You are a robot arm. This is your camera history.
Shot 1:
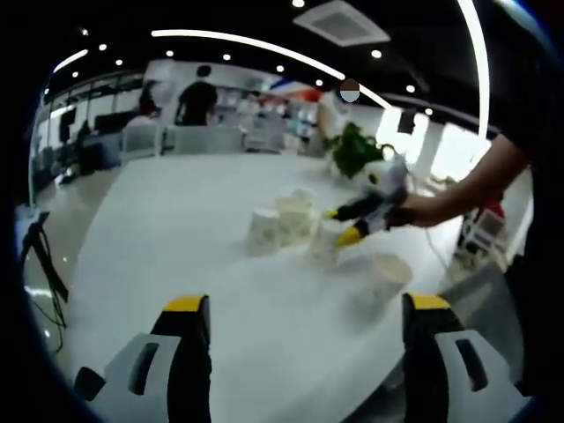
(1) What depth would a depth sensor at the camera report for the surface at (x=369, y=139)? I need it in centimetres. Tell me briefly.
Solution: About 81.6 cm from the camera.
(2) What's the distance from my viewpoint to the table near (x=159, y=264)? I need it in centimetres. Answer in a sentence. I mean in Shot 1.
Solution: The depth is 25.8 cm.
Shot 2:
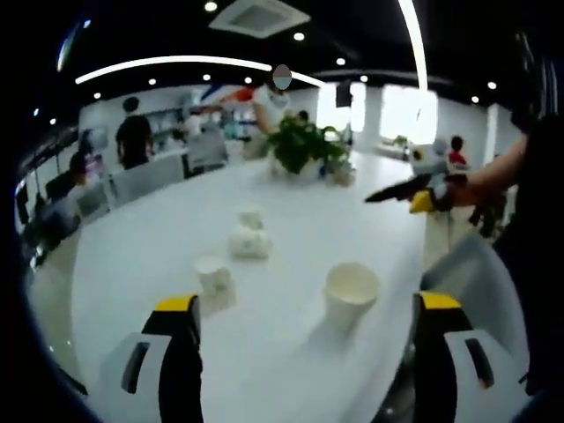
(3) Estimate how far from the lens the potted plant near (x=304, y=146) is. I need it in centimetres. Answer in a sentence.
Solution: The potted plant near (x=304, y=146) sits about 73.8 cm away.
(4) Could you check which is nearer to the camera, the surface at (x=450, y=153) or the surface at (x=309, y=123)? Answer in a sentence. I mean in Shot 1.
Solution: That would be the surface at (x=450, y=153).
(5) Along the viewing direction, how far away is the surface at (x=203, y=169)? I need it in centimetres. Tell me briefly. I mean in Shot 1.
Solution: 73.4 cm or so.
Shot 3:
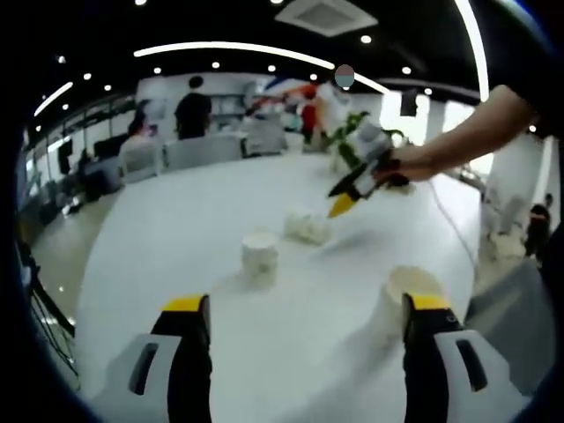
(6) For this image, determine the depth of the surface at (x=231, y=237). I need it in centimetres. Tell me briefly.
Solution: Close to 39.6 cm.
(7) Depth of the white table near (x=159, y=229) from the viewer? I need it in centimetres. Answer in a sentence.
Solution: It's 38.7 cm away.
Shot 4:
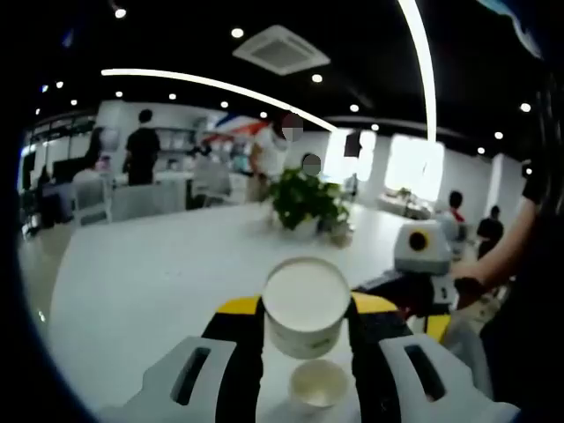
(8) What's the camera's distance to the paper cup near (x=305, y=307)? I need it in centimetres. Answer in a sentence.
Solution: It's about 9.7 cm away.
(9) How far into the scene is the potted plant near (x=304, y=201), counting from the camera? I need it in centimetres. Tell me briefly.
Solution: Close to 75.0 cm.
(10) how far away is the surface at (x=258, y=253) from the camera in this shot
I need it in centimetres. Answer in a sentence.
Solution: It's 67.9 cm away.
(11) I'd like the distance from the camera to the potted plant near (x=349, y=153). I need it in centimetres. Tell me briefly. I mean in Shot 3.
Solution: Roughly 76.8 cm.
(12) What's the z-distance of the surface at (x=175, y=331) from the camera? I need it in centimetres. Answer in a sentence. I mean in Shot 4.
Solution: The surface at (x=175, y=331) sits about 27.0 cm away.
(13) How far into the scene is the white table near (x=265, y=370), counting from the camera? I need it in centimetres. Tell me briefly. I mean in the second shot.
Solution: Maybe 19.2 cm.
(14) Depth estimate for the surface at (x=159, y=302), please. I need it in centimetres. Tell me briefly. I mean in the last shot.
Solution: About 32.7 cm from the camera.
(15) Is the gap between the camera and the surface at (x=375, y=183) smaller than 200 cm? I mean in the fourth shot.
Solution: No
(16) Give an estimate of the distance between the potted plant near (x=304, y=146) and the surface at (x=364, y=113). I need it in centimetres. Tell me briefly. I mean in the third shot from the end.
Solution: Around 485.2 cm.
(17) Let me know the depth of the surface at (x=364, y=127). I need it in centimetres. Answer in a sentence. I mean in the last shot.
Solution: The camera is 494.5 cm from the surface at (x=364, y=127).
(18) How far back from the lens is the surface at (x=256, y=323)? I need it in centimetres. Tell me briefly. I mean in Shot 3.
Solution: Maybe 22.6 cm.
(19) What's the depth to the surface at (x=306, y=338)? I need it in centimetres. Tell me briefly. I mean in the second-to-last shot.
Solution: 21.1 cm.
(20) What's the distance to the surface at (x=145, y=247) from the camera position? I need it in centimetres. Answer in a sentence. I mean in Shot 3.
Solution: Its depth is about 31.9 cm.
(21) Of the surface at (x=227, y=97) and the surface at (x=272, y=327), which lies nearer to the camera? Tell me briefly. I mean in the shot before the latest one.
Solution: The surface at (x=272, y=327).
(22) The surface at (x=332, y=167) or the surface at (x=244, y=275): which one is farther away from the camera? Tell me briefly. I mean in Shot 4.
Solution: The surface at (x=332, y=167), by depth.
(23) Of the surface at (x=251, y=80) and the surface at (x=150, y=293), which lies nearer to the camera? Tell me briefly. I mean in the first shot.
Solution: Going with the surface at (x=150, y=293).
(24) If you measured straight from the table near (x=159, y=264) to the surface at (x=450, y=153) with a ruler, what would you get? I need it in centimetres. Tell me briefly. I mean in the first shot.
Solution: Looks like 534.4 cm.
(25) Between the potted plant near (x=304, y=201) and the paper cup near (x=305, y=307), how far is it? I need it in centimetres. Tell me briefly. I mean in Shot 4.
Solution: Estimated: 66.3 cm.
